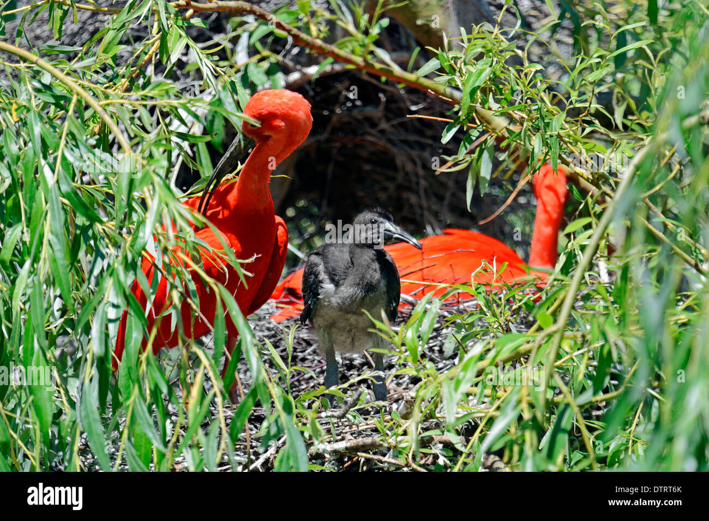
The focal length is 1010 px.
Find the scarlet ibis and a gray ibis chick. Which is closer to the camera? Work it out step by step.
Scarlet ibis: pixel (464, 253), depth ≈ 119.6 cm
Gray ibis chick: pixel (353, 292), depth ≈ 102.5 cm
Comparison: 102.5 < 119.6
Closer: gray ibis chick
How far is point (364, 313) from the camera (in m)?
1.031
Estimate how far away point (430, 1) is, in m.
1.141
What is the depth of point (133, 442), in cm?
65.0
